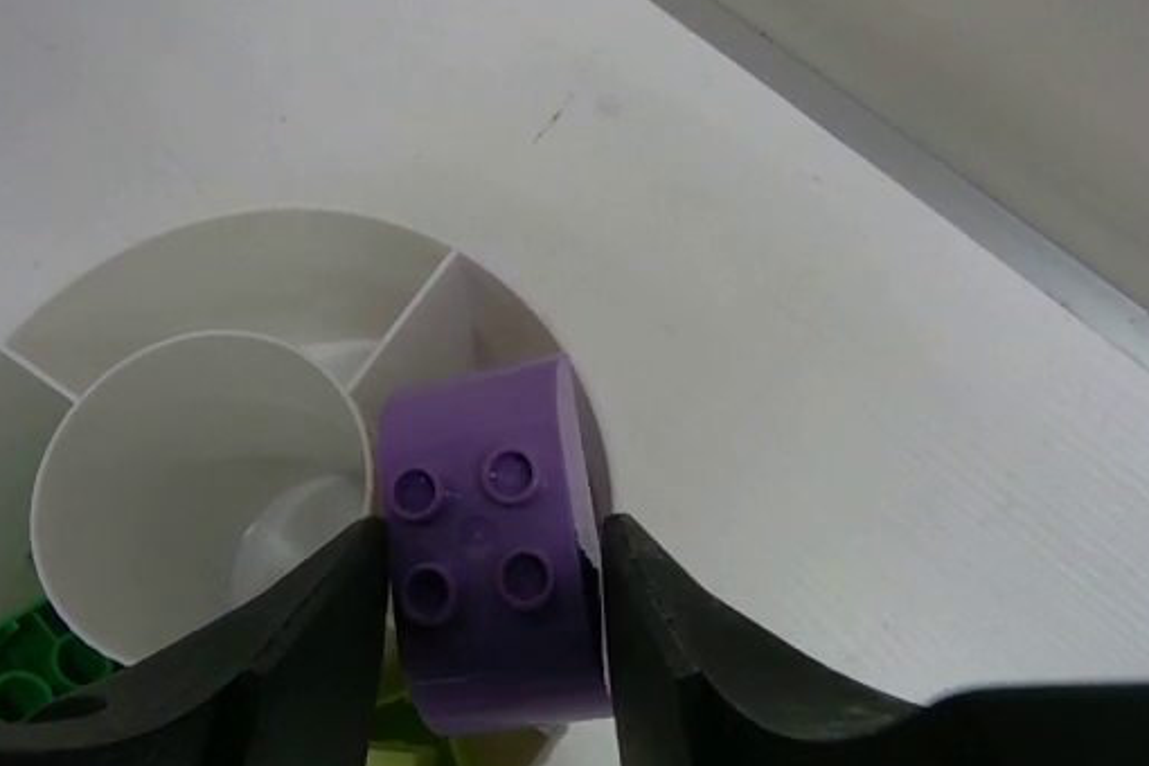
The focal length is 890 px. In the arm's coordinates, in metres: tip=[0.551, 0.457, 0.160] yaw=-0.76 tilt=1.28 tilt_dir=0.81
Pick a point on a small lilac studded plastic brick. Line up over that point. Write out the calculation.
Small lilac studded plastic brick: at (481, 643)
Spot straight below the gripper: (493, 536)
Error right in the picture ≈ -0.002 m
Error up in the picture ≈ -0.018 m
Picture right, in the arm's axes = (cos(yaw), sin(yaw)) = (cos(-0.76), sin(-0.76)) = (0.725, -0.689)
Picture up, in the arm's axes = (-sin(yaw), cos(yaw)) = (0.689, 0.725)
Move = error right × picture right + error up × picture up = -0.002 × (0.725, -0.689) + (-0.018) × (0.689, 0.725) = (-0.014, -0.012) m
New position = tip + move = (0.551, 0.457) + (-0.014, -0.012) = (0.537, 0.445) m
Distance to move = √((-0.014)² + (-0.012)²) = 0.018 m
Lined up already (within 0.02 m)? 0.018 < 0.02, so yes
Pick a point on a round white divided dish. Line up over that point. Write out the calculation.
Round white divided dish: at (230, 235)
Spot straight below the gripper: (493, 536)
Error right in the picture ≈ -0.062 m
Error up in the picture ≈ 0.079 m
Picture right, in the arm's axes = (cos(yaw), sin(yaw)) = (cos(-0.76), sin(-0.76)) = (0.725, -0.689)
Picture up, in the arm's axes = (-sin(yaw), cos(yaw)) = (0.689, 0.725)
Move = error right × picture right + error up × picture up = -0.062 × (0.725, -0.689) + 0.079 × (0.689, 0.725) = (0.009, 0.100) m
New position = tip + move = (0.551, 0.457) + (0.009, 0.100) = (0.560, 0.557) m
Distance to move = √(0.009² + 0.100²) = 0.100 m
Lined up already (within 0.02 m)? 0.100 ≥ 0.02, so no
